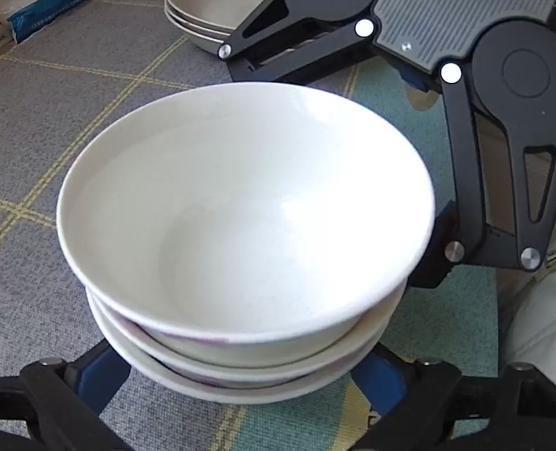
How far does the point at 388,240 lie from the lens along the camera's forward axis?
0.413 ft

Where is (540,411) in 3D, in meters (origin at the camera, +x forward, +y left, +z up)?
(0.078, -0.062, -0.042)

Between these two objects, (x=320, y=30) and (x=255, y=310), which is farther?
(x=320, y=30)

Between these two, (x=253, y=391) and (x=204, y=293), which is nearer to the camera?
(x=253, y=391)

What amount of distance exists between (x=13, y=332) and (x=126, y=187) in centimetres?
10.2

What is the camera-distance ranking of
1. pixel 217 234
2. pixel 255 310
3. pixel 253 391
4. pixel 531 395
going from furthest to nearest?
pixel 217 234 → pixel 255 310 → pixel 253 391 → pixel 531 395

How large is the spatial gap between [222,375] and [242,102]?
0.336 ft

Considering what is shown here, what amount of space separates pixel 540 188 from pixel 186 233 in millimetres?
127

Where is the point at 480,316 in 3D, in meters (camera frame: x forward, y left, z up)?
(0.213, -0.113, -0.049)

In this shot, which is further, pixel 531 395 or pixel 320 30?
pixel 320 30

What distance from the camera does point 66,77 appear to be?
0.308 meters

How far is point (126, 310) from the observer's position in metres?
0.087

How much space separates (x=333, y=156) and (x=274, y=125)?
0.025 metres

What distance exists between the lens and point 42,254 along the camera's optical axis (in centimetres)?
20.0

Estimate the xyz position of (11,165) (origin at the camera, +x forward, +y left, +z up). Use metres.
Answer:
(0.238, 0.174, 0.041)

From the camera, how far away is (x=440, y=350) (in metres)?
0.197

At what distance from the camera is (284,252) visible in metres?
0.152

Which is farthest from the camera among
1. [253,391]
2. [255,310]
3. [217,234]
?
[217,234]

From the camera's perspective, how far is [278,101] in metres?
0.156

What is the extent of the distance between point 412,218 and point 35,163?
23.4cm

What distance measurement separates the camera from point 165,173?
0.152 m

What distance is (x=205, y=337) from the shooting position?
0.085 meters

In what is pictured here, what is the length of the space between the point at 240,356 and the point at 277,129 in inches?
3.64
